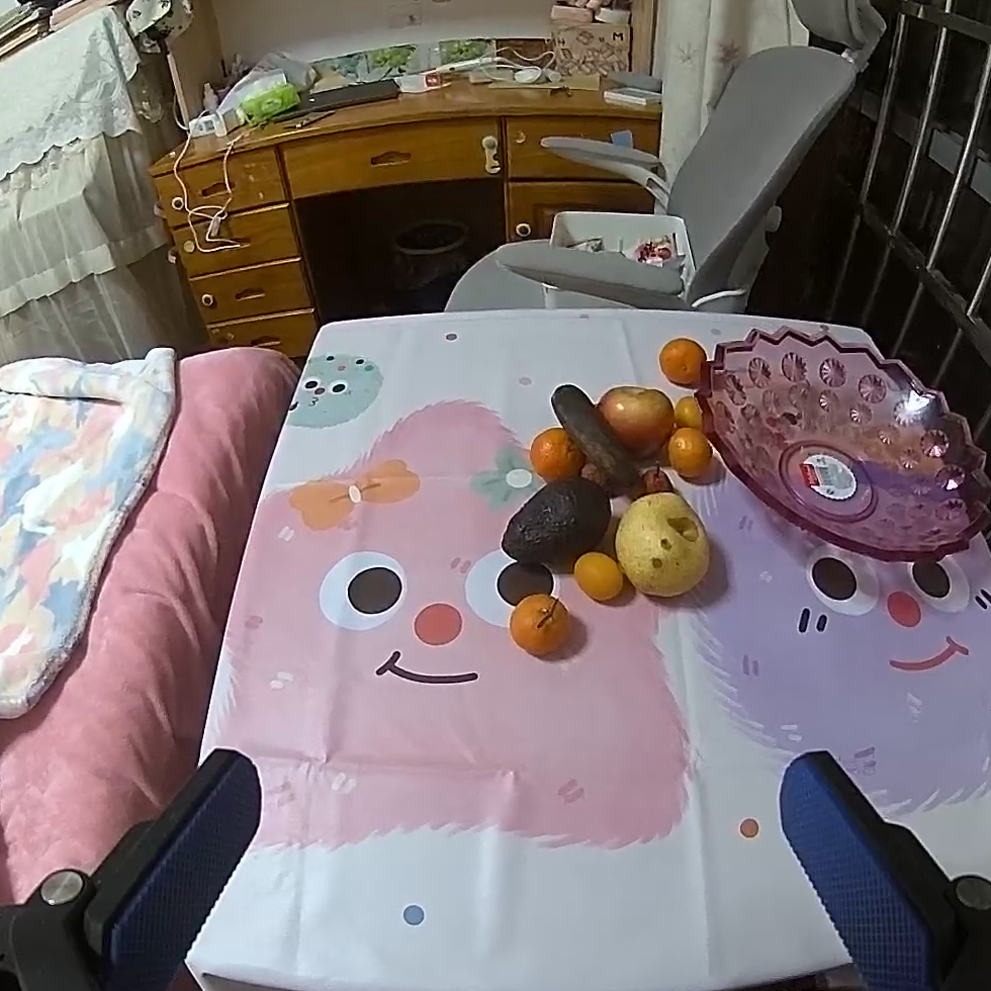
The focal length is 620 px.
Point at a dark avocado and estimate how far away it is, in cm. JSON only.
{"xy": [554, 523], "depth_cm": 43.1}
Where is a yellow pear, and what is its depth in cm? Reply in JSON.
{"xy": [661, 545], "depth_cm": 40.5}
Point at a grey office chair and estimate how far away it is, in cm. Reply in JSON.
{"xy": [719, 197], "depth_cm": 75.4}
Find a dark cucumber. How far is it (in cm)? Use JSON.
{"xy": [599, 438], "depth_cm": 46.0}
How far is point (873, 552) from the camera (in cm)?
38.2
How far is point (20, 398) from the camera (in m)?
0.831
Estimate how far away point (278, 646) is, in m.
0.437
